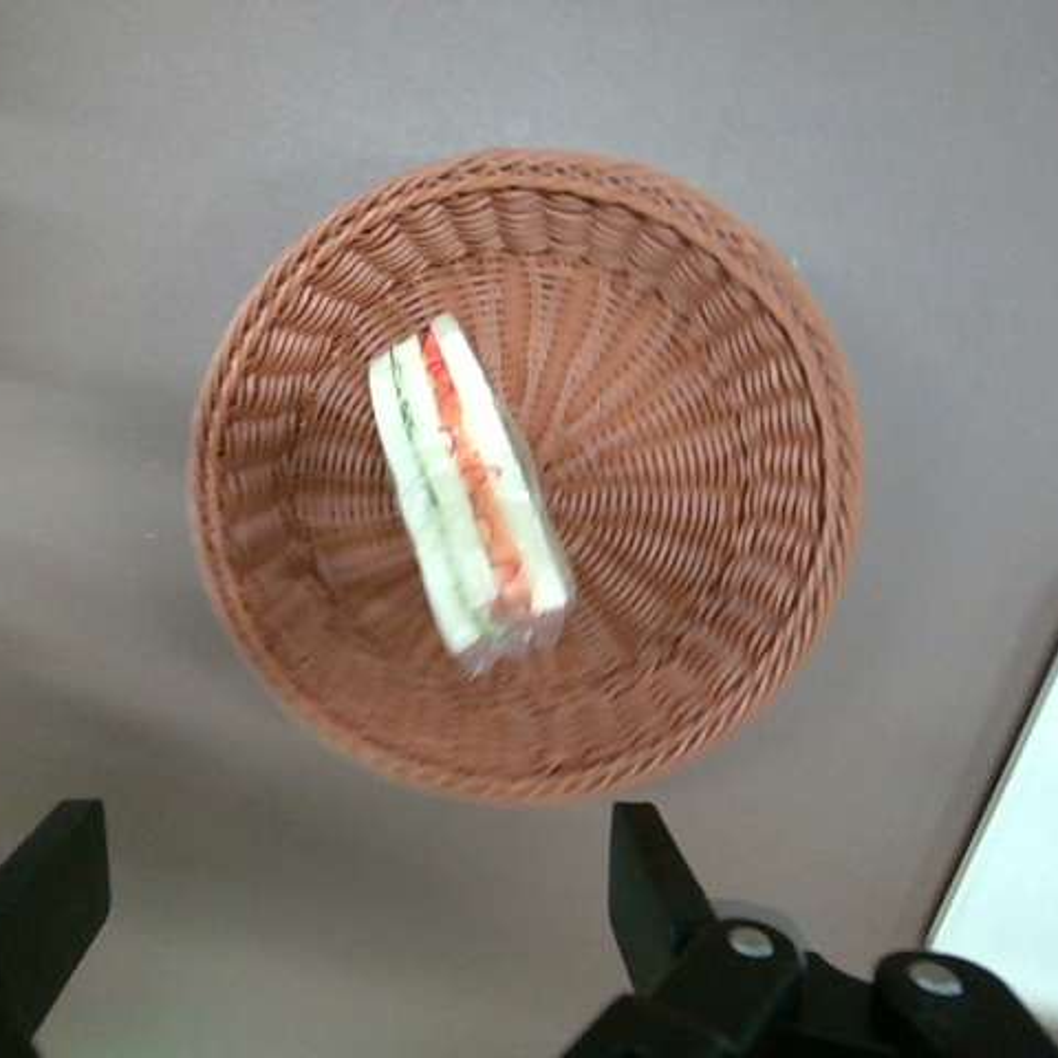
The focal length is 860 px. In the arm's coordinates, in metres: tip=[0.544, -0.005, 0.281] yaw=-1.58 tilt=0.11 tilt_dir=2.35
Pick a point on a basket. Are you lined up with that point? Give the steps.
Basket: at (732, 331)
Where the gripper would land: (428, 571)
Gap right in the picture ≈ 0.129 m
Gap up in the picture ≈ 0.087 m
Picture right, in the arm's axes = (cos(yaw), sin(yaw)) = (cos(-1.58), sin(-1.58)) = (-0.009, -1.000)
Picture up, in the arm's axes = (-sin(yaw), cos(yaw)) = (1.000, -0.009)
Move = gap right × picture right + gap up × picture up = 0.129 × (-0.009, -1.000) + 0.087 × (1.000, -0.009) = (0.086, -0.130) m
New position = tip + move = (0.544, -0.005) + (0.086, -0.130) = (0.630, -0.135) m
Length of the move = √(0.086² + (-0.130)²) = 0.156 m
Lined up (within 0.02 m)? 0.156 ≥ 0.02, so no
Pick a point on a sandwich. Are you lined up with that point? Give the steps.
Sandwich: at (468, 519)
Where the gripper would land: (428, 571)
Gap right in the picture ≈ 0.015 m
Gap up in the picture ≈ 0.018 m
Picture right, in the arm's axes = (cos(yaw), sin(yaw)) = (cos(-1.58), sin(-1.58)) = (-0.009, -1.000)
Picture up, in the arm's axes = (-sin(yaw), cos(yaw)) = (1.000, -0.009)
Move = gap right × picture right + gap up × picture up = 0.015 × (-0.009, -1.000) + 0.018 × (1.000, -0.009) = (0.018, -0.015) m
New position = tip + move = (0.544, -0.005) + (0.018, -0.015) = (0.562, -0.020) m
Length of the move = √(0.018² + (-0.015)²) = 0.023 m
Lined up (within 0.02 m)? 0.023 ≥ 0.02, so no
